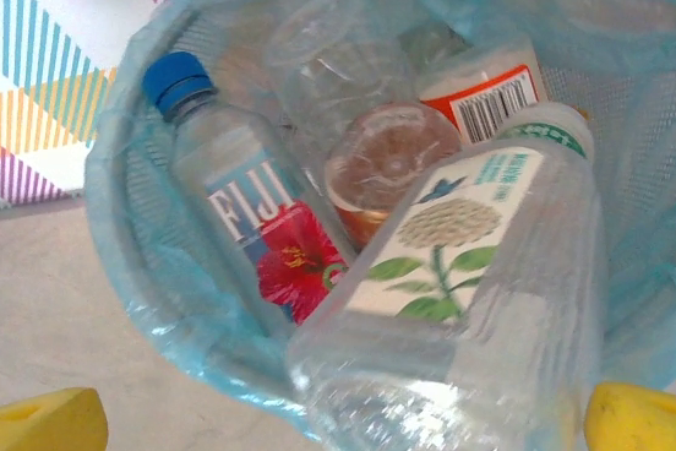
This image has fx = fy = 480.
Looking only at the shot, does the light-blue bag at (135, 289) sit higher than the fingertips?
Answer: yes
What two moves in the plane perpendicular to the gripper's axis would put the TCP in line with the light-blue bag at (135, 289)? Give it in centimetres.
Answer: 7.9 left; 2.9 down
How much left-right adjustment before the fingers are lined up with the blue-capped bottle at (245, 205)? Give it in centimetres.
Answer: 4.2 left
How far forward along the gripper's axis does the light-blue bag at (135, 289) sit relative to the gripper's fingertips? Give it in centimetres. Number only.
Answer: 8.6
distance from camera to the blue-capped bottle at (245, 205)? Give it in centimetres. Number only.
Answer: 21.3
